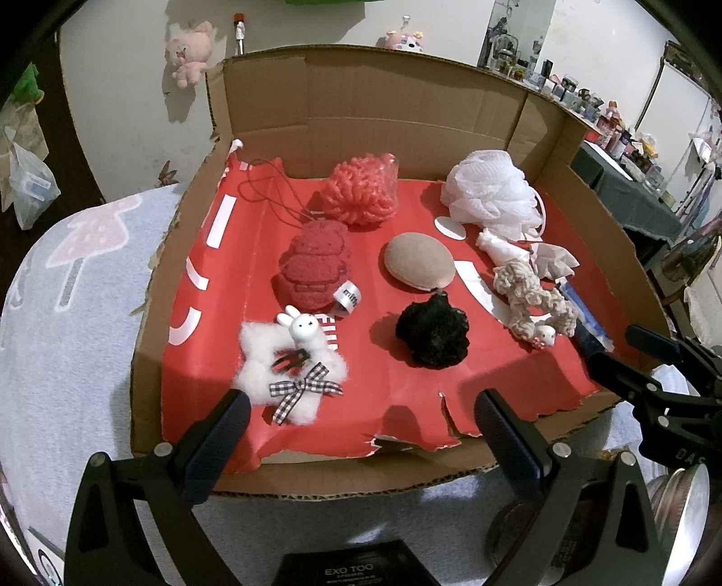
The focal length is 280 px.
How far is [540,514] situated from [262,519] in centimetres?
13.3

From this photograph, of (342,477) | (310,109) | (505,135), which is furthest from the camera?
(505,135)

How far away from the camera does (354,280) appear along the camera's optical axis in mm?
190

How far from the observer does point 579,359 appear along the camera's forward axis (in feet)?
0.580

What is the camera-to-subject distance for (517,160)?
0.244 m

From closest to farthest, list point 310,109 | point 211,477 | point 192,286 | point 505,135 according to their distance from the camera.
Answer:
point 211,477 < point 192,286 < point 310,109 < point 505,135

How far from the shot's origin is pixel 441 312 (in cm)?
14.1

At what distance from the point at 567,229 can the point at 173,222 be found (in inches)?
13.96

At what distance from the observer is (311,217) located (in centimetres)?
22.0

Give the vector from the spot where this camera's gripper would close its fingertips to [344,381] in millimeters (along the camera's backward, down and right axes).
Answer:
(-19, 3, -9)

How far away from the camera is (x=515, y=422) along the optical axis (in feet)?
0.253

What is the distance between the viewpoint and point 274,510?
114 millimetres

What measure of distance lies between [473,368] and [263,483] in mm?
137

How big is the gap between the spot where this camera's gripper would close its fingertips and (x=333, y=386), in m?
0.017

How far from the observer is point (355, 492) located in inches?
3.61

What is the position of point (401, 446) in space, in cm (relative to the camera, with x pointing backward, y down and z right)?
(-13.2, 7.0, 2.1)

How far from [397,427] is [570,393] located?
13.9 cm

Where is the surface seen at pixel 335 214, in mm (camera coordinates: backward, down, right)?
(-196, -73, -20)

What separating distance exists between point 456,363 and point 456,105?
23.1 cm

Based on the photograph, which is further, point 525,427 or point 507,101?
point 507,101

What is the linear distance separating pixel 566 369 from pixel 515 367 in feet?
0.180

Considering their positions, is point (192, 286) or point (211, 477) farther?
point (192, 286)

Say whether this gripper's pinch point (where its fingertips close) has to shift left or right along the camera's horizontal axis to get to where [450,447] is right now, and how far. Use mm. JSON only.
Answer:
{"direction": "right", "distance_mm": 47}

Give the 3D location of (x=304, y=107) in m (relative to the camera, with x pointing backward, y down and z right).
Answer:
(-0.186, -0.177, -0.049)

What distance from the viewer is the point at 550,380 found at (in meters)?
0.164

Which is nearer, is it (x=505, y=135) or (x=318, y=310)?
(x=318, y=310)

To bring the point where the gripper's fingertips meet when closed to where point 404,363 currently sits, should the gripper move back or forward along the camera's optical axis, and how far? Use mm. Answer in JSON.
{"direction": "forward", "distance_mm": 31}
